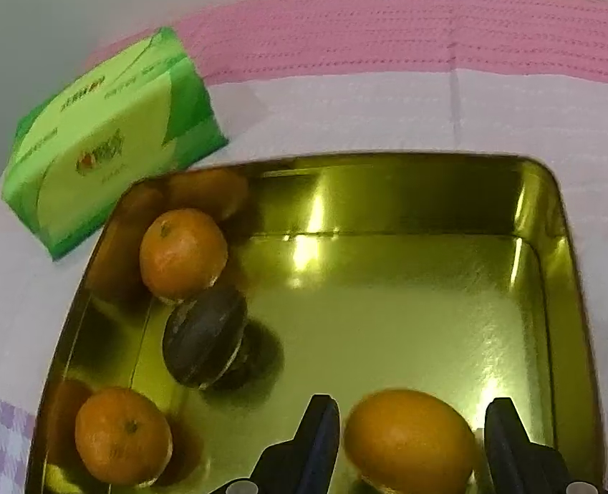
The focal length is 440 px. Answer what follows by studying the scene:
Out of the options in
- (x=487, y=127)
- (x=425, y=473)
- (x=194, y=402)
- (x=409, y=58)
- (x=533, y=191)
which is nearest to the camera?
(x=425, y=473)

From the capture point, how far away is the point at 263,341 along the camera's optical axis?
17.6 cm

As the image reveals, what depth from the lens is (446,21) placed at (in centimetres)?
29.4

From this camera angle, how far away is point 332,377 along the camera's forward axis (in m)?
0.16

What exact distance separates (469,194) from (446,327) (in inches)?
2.02

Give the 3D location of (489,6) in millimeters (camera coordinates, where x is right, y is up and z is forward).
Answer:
(137, 202, 299)

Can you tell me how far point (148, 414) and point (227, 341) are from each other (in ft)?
0.14

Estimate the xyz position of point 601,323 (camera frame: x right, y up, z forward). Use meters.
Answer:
(0.114, -0.028, 0.140)

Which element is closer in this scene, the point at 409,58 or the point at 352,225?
the point at 352,225

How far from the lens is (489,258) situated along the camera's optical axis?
168mm

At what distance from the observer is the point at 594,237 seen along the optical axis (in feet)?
0.53

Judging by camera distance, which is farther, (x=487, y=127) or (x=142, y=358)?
(x=487, y=127)

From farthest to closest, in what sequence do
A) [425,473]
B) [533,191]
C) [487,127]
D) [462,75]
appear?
[462,75] > [487,127] > [533,191] > [425,473]

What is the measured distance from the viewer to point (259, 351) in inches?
6.87

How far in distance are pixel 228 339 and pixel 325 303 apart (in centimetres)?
4.5

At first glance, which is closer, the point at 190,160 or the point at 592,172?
the point at 592,172

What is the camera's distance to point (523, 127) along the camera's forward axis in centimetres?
20.9

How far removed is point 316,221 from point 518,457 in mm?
133

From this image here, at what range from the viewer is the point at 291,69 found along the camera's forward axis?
0.30 meters

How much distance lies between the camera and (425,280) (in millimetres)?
171

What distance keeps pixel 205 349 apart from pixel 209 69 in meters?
0.26

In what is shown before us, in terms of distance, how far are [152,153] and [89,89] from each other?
60 mm

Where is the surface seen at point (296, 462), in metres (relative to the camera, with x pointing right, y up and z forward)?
(-0.003, -0.044, 0.083)
